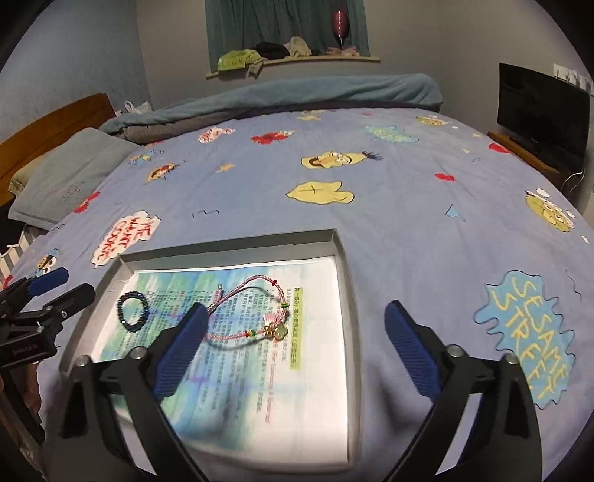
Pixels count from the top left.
depth from camera for the surface at 247,251 231 mm or so.
depth from camera for the surface at 397,403 115 mm or so.
depth from camera for the surface at 257,104 888 mm or so.
depth from camera for the surface at 429,240 226 mm or so.
depth from camera for the surface at 130,248 308 mm or so.
depth from camera for the surface at 380,186 326 mm or so.
